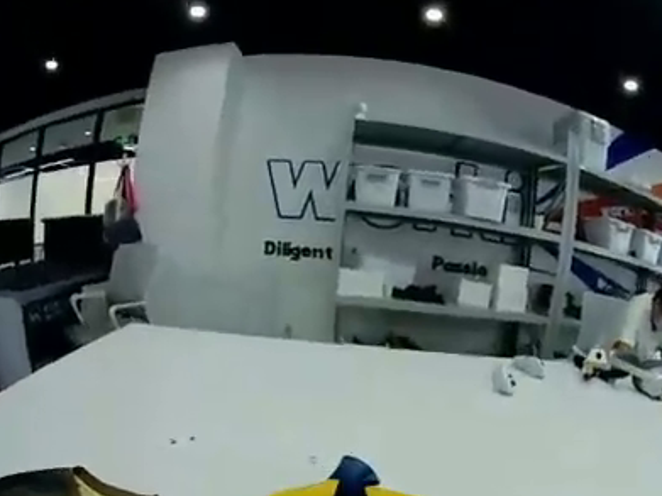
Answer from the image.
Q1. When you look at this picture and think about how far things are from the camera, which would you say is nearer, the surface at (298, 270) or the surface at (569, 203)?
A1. surface at (569, 203)

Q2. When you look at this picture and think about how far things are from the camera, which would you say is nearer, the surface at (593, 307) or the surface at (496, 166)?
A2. surface at (593, 307)

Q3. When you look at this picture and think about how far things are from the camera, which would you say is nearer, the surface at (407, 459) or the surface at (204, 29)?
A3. surface at (407, 459)

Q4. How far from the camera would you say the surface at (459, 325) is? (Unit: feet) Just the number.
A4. 8.4

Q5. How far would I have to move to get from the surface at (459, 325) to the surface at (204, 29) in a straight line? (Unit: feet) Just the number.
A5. 10.6

